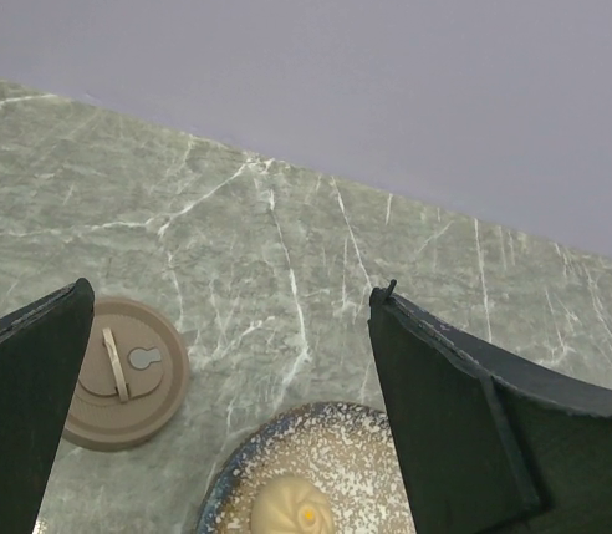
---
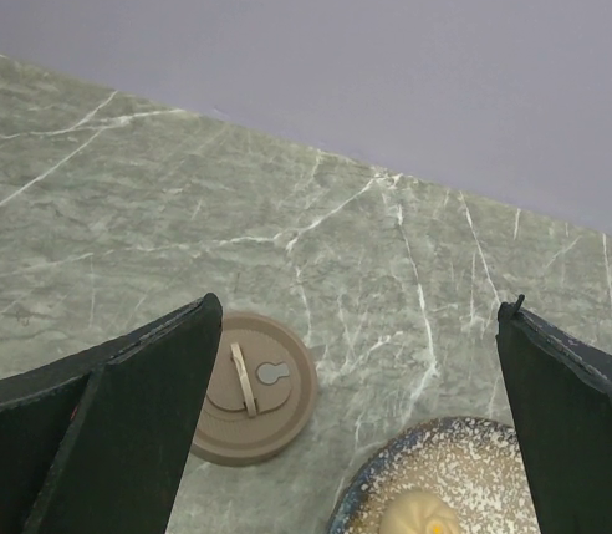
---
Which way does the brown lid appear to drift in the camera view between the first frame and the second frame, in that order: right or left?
right
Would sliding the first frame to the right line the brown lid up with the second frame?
yes
